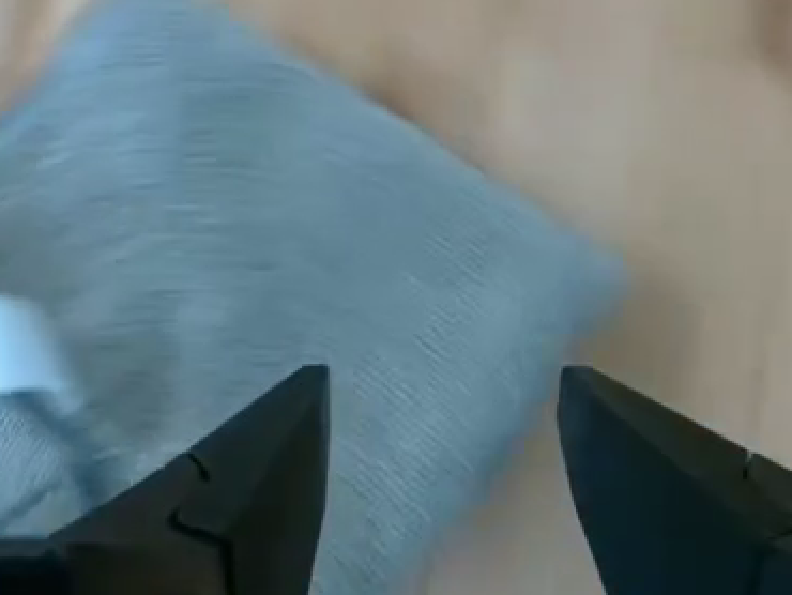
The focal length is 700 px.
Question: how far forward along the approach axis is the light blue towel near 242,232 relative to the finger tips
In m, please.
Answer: 0.100 m

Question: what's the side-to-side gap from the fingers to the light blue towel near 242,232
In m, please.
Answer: left: 0.055 m

